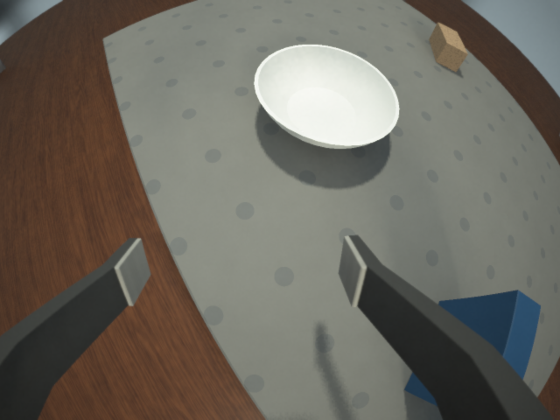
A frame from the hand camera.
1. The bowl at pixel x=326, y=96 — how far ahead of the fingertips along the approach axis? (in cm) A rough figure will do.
17 cm
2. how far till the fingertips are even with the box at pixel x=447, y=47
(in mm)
227 mm
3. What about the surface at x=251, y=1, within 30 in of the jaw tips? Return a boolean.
True
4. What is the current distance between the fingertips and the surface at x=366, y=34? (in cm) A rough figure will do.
36 cm
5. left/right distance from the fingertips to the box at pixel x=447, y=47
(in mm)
271 mm right
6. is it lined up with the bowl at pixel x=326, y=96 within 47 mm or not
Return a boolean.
False
